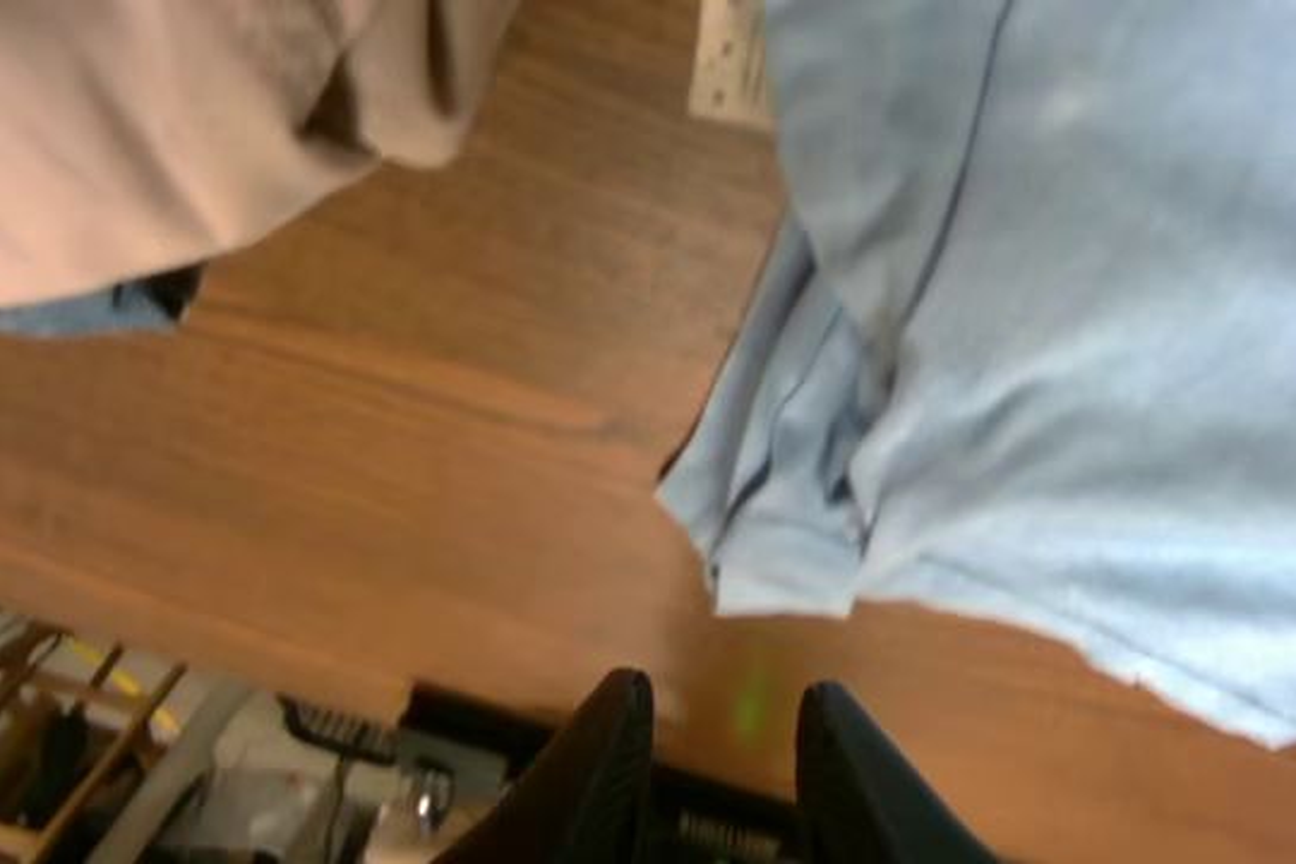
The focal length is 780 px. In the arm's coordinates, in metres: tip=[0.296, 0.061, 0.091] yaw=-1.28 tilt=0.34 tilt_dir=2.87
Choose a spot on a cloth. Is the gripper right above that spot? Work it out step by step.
Cloth: pixel (1098, 418)
Where the gripper would land: (810, 303)
Gap right in the picture ≈ 0.058 m
Gap up in the picture ≈ -0.009 m
Picture right, in the arm's axes = (cos(yaw), sin(yaw)) = (cos(-1.28), sin(-1.28)) = (0.287, -0.958)
Picture up, in the arm's axes = (-sin(yaw), cos(yaw)) = (0.958, 0.287)
Move = gap right * picture right + gap up * picture up = 0.058 * (0.287, -0.958) + (-0.009) * (0.958, 0.287) = (0.008, -0.058) m
Goal = tip + move = (0.296, 0.061) + (0.008, -0.058) = (0.304, 0.003) m
Distance to move = sqrt(0.008^2 + (-0.058)^2) = 0.059 m
Lined up (within 0.02 m)? 0.059 >= 0.02, so no
